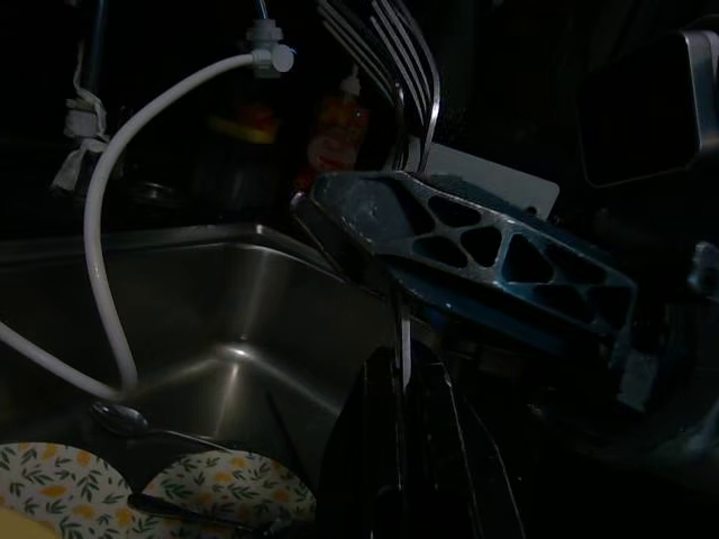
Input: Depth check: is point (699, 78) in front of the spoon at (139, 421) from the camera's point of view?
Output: Yes
